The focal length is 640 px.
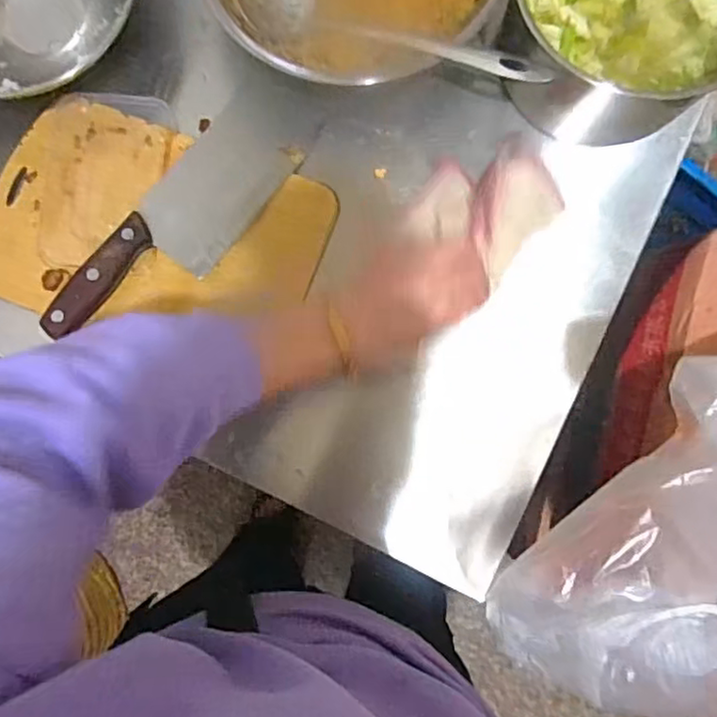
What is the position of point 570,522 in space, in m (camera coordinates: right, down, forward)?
(0.129, 0.101, 0.401)

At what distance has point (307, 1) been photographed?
0.527 m

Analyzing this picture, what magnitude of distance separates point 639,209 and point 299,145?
0.303 m

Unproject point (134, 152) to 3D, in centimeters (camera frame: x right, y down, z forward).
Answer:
(-19.2, -17.5, 52.9)

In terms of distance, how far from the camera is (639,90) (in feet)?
1.740

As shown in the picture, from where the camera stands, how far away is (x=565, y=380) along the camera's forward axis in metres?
0.620

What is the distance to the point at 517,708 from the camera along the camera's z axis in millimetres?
1241

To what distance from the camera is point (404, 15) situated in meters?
0.523

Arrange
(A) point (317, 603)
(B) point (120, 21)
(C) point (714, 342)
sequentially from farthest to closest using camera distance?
(C) point (714, 342) → (B) point (120, 21) → (A) point (317, 603)

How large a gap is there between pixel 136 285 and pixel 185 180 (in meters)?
0.103

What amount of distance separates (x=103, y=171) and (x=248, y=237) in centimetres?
13.5

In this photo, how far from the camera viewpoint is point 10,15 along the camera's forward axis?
51.6 cm

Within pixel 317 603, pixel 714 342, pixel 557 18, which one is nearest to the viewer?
pixel 317 603

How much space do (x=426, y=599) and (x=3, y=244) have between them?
0.460 m

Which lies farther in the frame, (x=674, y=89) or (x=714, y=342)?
(x=714, y=342)

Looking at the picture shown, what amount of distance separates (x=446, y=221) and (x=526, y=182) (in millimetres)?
67

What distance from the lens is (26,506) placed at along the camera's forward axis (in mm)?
264

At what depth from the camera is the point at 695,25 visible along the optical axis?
1.745ft

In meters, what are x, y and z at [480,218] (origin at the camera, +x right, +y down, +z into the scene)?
(0.094, -0.110, 0.509)

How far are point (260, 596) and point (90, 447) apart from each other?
0.497 ft

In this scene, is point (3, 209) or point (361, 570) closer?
point (361, 570)

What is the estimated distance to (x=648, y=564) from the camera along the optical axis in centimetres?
34.9

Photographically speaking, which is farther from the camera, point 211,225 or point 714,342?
point 714,342
